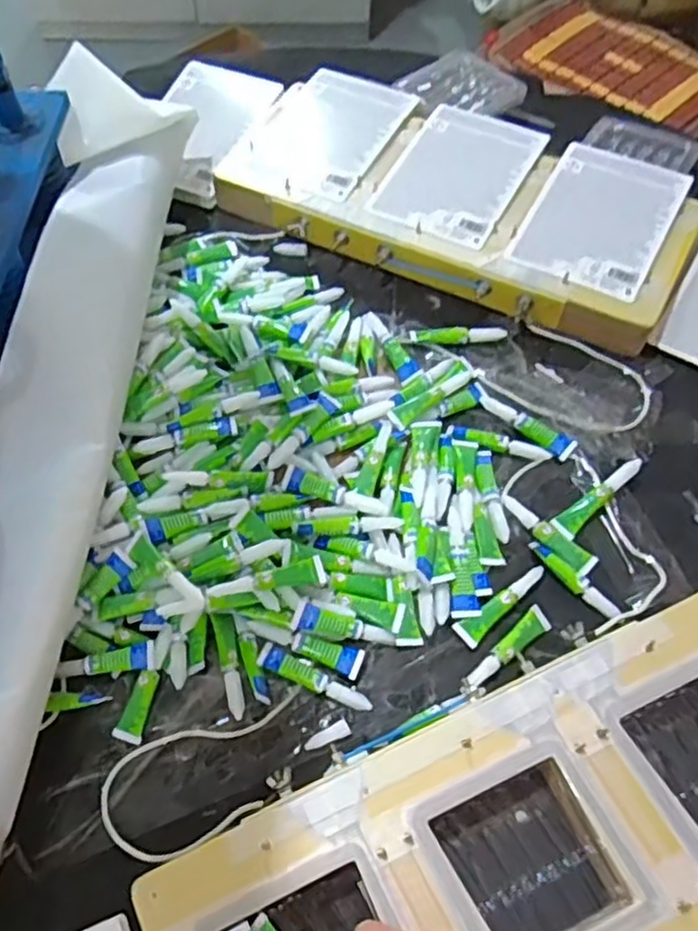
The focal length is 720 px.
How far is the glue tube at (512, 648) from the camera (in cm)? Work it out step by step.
Edges: (544, 613), (465, 691)
Physical size ≈ 7.7 cm
Apparent size = √((544 − 465)² + (691 − 613)²) = 111 px
Distance = focal length × physical size ÷ apparent size = 720 × 7.7 ÷ 111 = 49.9 cm
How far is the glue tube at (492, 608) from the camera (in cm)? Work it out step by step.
Edges: (540, 566), (463, 643)
Physical size ≈ 7.8 cm
Apparent size = √((540 − 463)² + (643 − 566)²) = 109 px
Distance = focal length × physical size ÷ apparent size = 720 × 7.8 ÷ 109 = 51.5 cm
